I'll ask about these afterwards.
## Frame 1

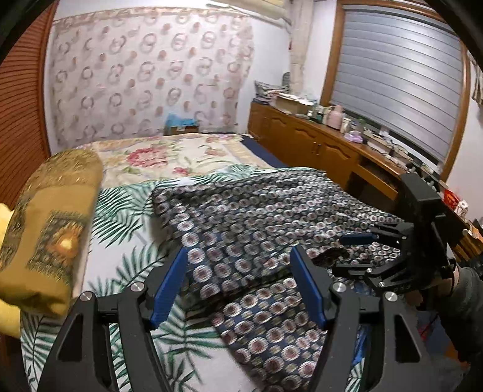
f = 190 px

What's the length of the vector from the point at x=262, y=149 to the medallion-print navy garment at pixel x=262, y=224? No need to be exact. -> 119 cm
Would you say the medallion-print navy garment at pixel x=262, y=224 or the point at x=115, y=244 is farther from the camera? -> the medallion-print navy garment at pixel x=262, y=224
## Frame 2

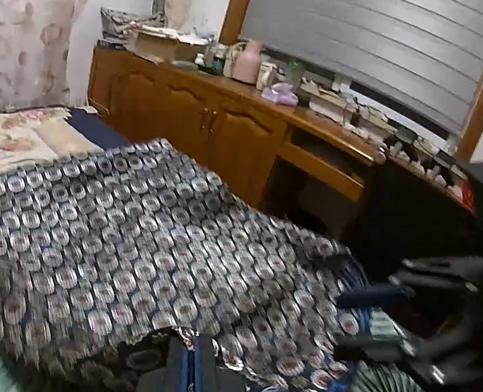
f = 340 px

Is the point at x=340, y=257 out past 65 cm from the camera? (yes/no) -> no
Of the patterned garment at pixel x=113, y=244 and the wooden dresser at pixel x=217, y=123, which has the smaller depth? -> the patterned garment
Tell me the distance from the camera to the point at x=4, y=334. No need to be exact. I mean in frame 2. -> 16 cm
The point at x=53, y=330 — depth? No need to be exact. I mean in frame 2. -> 17 cm
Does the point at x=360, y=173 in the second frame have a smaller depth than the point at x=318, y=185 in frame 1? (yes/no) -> no
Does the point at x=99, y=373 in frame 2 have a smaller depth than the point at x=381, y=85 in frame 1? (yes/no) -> yes
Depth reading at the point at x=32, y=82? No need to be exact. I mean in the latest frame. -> 174 cm
